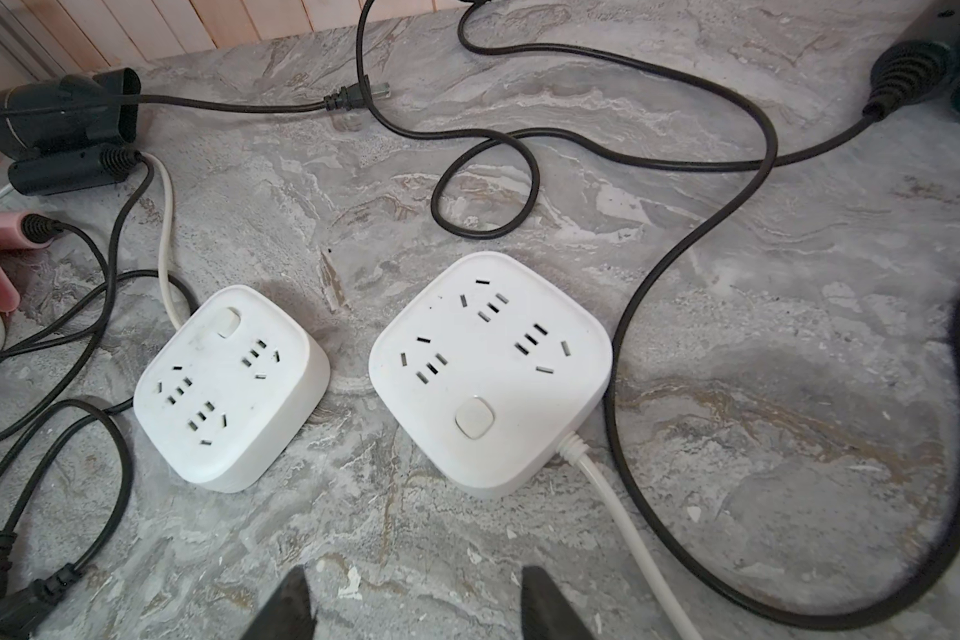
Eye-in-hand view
If a robot that mixes up left and right were told to grab the one on the left in this view, which of the white square power strip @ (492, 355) or the black plug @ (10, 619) would it grab?
Answer:
the white square power strip
Pushing the black plug rightward: does that bring it nearer the image centre?
Answer:
yes
